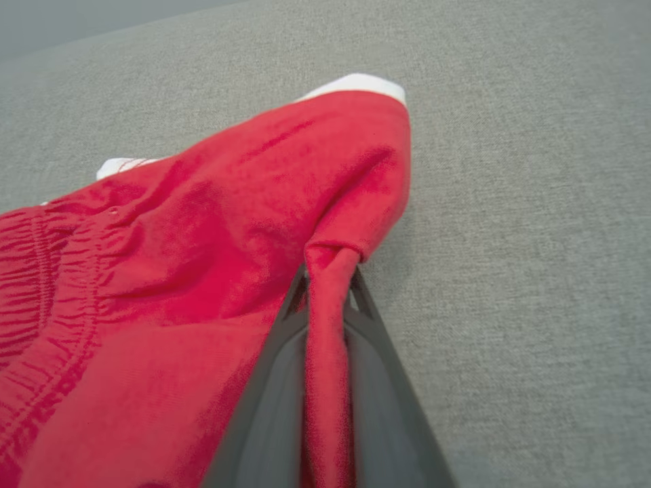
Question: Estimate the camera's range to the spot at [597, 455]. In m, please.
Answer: Close to 0.10 metres.

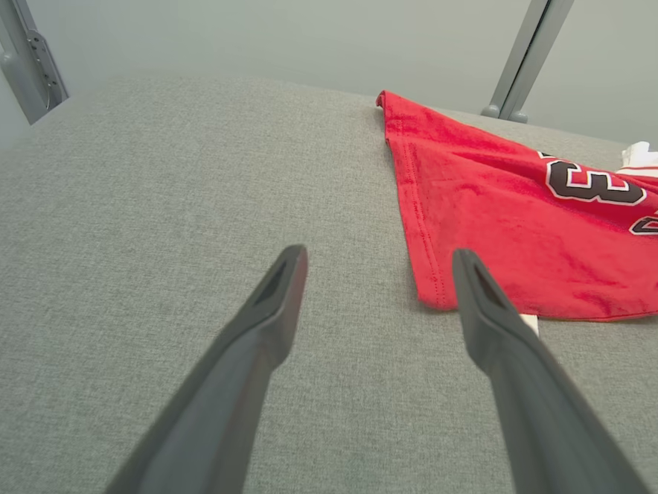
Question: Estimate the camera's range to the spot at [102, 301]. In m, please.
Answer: Close to 0.23 metres.

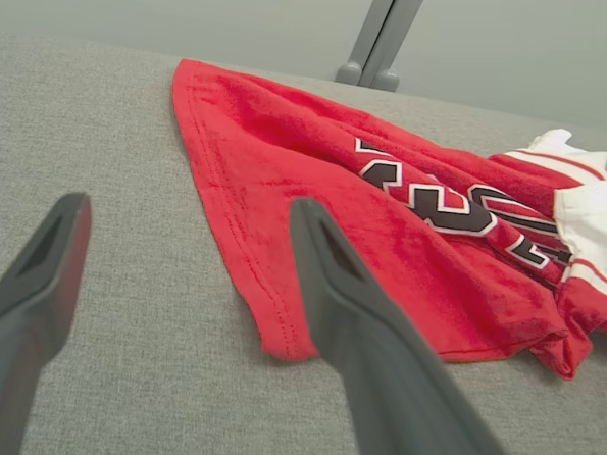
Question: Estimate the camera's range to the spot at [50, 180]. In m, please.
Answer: Close to 0.28 metres.

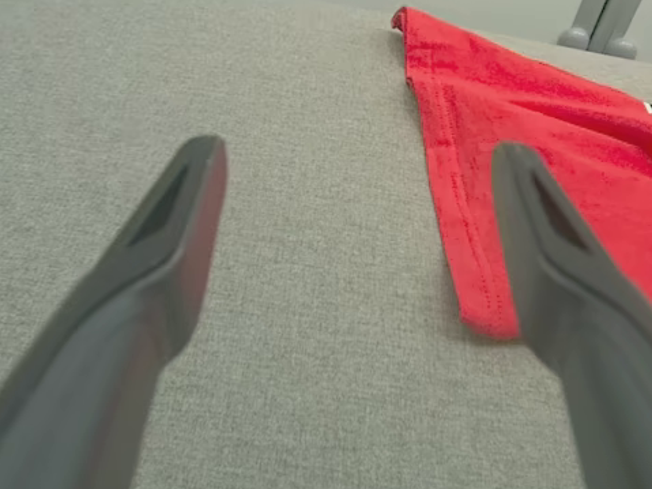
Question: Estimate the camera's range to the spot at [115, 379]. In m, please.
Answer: Close to 0.07 metres.

